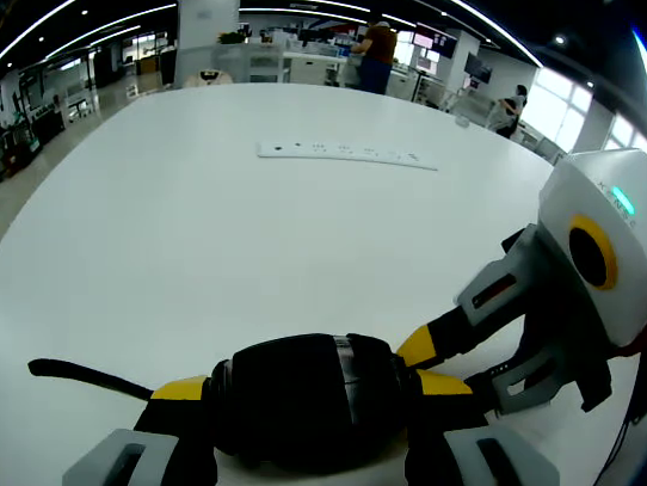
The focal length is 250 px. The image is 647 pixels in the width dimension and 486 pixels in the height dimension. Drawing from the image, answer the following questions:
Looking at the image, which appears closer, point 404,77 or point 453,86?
point 404,77

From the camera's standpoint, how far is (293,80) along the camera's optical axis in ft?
8.269

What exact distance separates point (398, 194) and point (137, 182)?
34.0cm

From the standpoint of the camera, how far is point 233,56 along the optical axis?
1.082 m

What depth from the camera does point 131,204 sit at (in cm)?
22.7

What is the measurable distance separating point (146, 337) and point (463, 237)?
333mm

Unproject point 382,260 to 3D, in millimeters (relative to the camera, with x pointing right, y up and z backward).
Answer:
(53, -16, -224)

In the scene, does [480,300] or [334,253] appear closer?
[480,300]

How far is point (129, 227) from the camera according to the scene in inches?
8.04

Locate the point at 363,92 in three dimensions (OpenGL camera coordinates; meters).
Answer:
(0.148, 0.559, -0.814)

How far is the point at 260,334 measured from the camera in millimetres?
159

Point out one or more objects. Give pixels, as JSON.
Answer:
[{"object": "tape measure", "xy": [309, 397]}]

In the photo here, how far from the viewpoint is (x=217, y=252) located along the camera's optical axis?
202 millimetres

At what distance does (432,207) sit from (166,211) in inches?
12.45

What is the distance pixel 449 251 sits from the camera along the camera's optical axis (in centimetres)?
25.0

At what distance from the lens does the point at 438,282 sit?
0.217 metres

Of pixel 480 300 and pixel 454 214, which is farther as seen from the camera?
pixel 454 214

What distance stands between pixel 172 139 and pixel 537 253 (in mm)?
483
